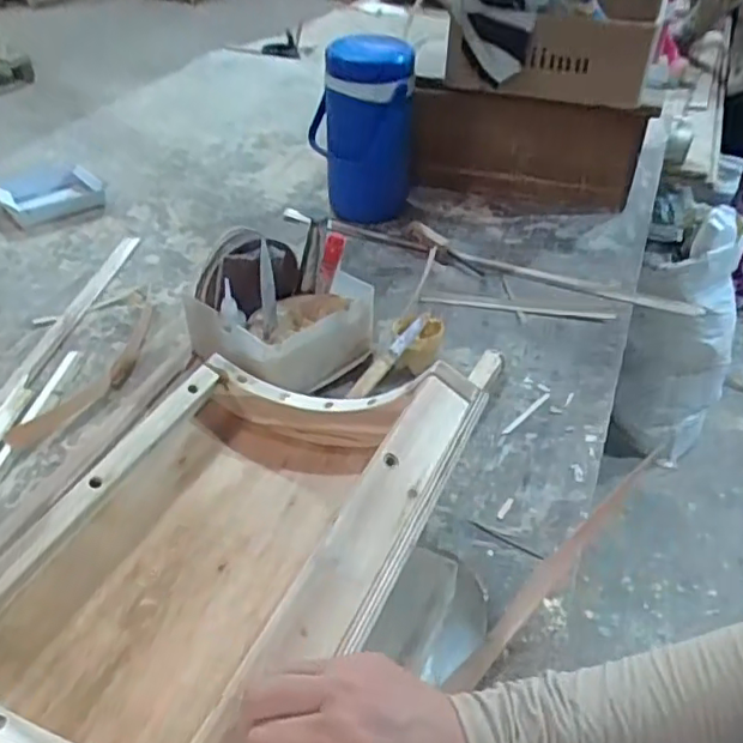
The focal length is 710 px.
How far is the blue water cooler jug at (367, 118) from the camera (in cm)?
100.1
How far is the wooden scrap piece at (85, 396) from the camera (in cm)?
77.5
